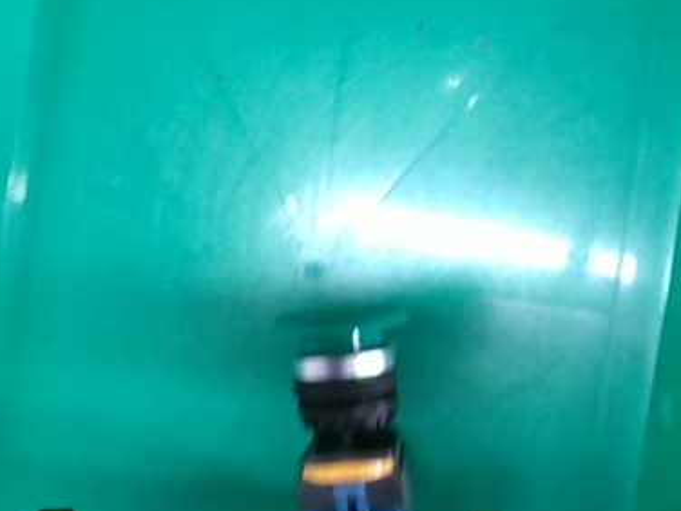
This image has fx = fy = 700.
Estimate how far from the lens the spot at pixel 341,51 is. I need it in centimeters.
22 centimeters.
Which one's nearer, the spot at pixel 564,408 or the green-capped button at 354,468?
The green-capped button at 354,468.
How far is the spot at pixel 93,46 from me, looking through this camera, in centimeters?
23 centimeters.
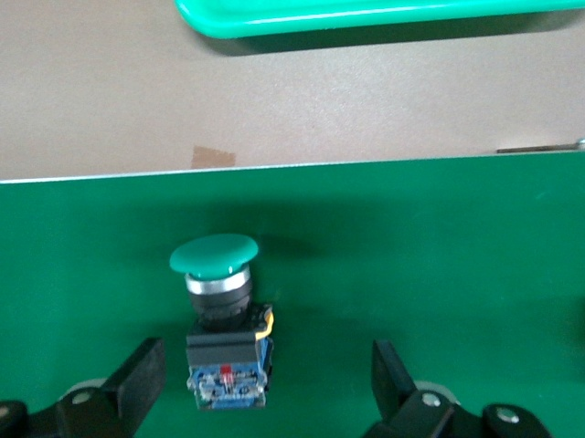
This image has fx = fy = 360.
Estimate how far from the lens the spot at pixel 567,182 is. I need it in centimeters.
16 centimeters.
Which one's nearer, the green-capped button at 223,328 or the spot at pixel 72,360?
The green-capped button at 223,328.
How far is the spot at pixel 403,326 from me, looking through this camera, in centimeters?
18 centimeters.
